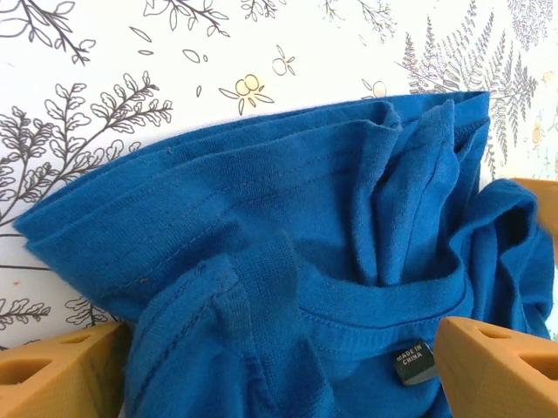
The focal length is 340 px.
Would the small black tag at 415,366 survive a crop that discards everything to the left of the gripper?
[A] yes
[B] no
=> A
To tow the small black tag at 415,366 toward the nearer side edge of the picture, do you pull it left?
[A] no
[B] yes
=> A
